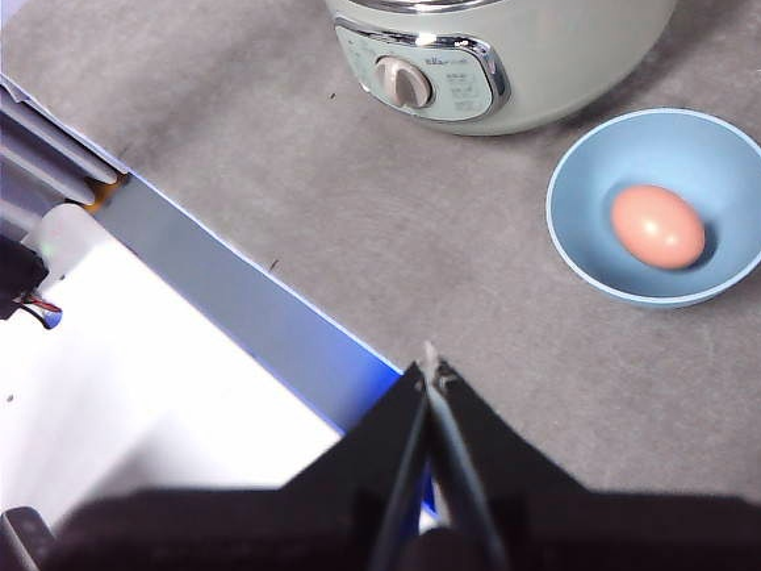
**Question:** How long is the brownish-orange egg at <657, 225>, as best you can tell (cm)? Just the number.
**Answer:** 5.8

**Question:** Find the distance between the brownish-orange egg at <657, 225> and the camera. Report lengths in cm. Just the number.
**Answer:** 34.0

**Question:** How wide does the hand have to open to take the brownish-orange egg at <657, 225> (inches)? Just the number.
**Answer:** 1.6

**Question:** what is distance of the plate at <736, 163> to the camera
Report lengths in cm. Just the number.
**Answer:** 33.6

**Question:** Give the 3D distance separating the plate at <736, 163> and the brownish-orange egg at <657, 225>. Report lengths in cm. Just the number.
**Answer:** 5.5

